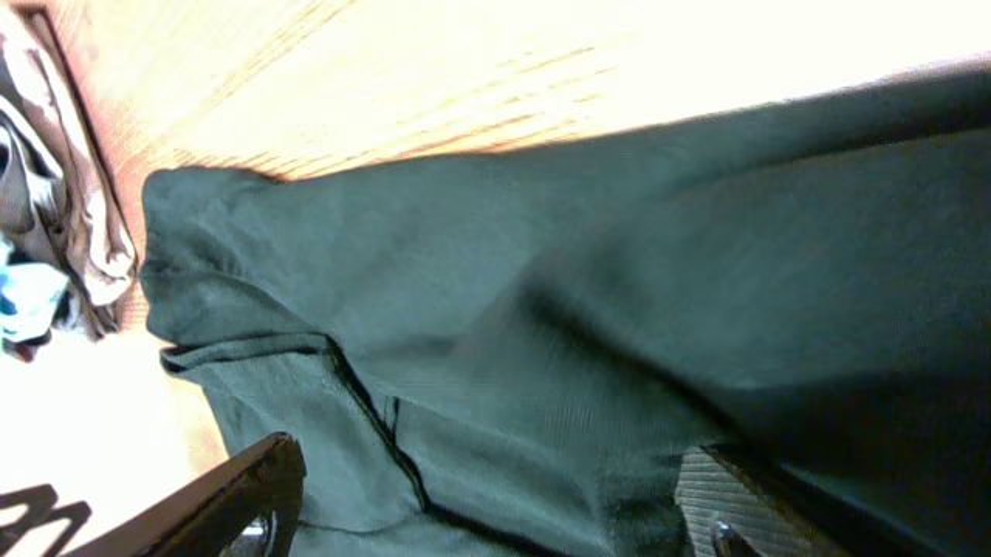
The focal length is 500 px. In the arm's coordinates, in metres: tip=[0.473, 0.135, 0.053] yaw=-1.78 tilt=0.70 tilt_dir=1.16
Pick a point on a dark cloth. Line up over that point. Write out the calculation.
Dark cloth: pixel (511, 322)
Where the gripper would land: (606, 372)
Error right in the image ≈ -0.031 m
Error up in the image ≈ 0.006 m
Image right, in the arm's axes = (cos(yaw), sin(yaw)) = (cos(-1.78), sin(-1.78)) = (-0.208, -0.978)
Image up, in the arm's axes = (-sin(yaw), cos(yaw)) = (0.978, -0.208)
Move = error right * image right + error up * image up = -0.031 * (-0.208, -0.978) + 0.006 * (0.978, -0.208) = (0.012, 0.029) m
New position = tip + move = (0.473, 0.135) + (0.012, 0.029) = (0.485, 0.164) m
Length of the move = sqrt(0.012^2 + 0.029^2) = 0.031 m
Already lined up (within 0.02 m)? 0.031 >= 0.02, so no
